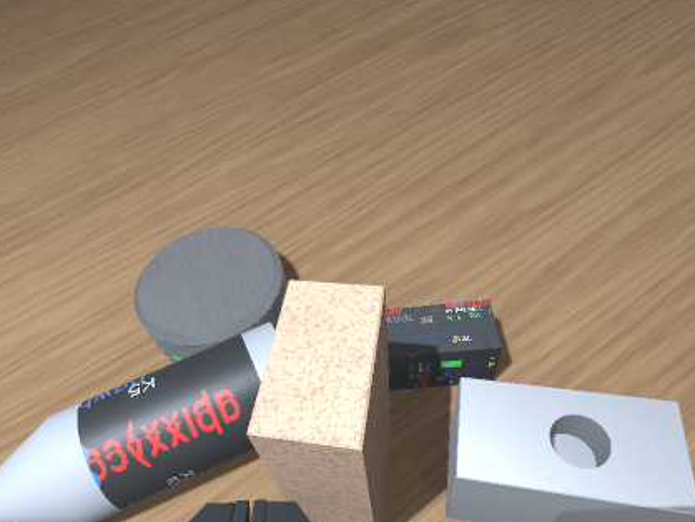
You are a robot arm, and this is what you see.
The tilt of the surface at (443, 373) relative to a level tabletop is 90°.
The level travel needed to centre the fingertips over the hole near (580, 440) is 109 millimeters.
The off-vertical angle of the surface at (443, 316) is 90°.
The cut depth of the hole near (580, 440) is 18 millimeters.
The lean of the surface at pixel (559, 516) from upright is 0°.
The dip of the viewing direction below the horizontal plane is 48°.
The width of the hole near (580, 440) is 21 millimeters.
